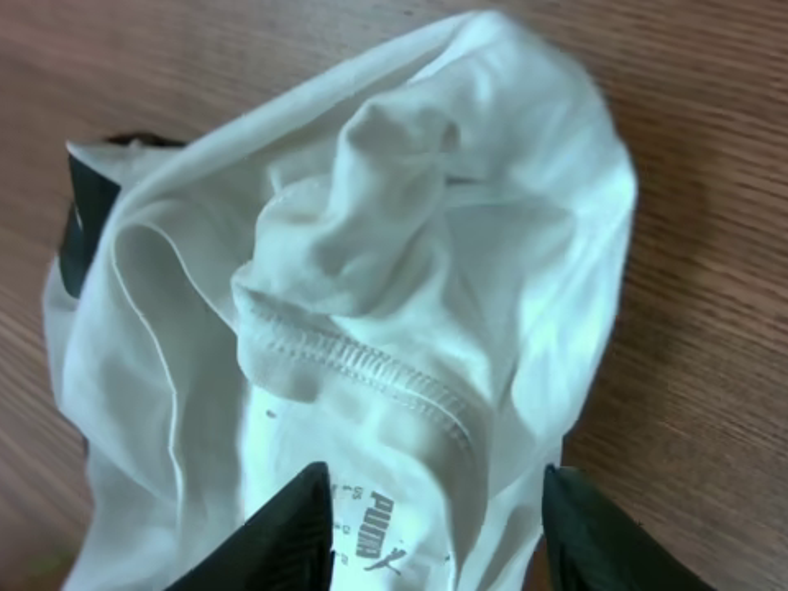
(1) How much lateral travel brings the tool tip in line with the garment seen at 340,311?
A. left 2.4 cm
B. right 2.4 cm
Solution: A. left 2.4 cm
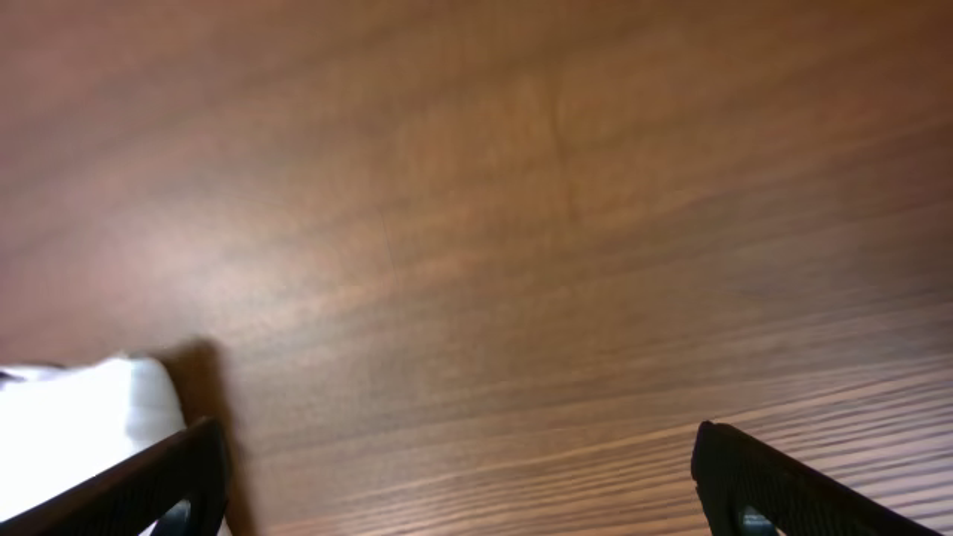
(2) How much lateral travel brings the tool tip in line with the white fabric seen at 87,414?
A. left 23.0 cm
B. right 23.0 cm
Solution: A. left 23.0 cm
